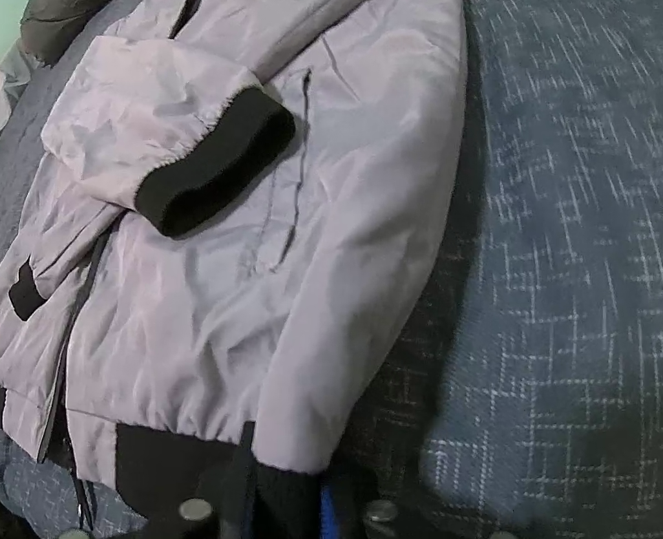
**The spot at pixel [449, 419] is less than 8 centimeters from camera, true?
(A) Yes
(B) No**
(B) No

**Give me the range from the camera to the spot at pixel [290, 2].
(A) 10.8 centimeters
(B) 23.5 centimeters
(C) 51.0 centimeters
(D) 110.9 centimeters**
(B) 23.5 centimeters

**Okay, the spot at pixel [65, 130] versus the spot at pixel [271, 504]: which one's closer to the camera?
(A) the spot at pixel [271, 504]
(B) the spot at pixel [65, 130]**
(A) the spot at pixel [271, 504]

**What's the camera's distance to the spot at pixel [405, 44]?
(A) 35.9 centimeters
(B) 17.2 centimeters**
(B) 17.2 centimeters

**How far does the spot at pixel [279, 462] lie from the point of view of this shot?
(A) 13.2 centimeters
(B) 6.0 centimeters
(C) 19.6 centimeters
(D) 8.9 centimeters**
(D) 8.9 centimeters

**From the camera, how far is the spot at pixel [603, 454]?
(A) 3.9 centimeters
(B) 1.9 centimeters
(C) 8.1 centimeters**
(C) 8.1 centimeters

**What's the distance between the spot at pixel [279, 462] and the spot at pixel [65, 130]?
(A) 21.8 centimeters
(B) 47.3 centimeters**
(B) 47.3 centimeters

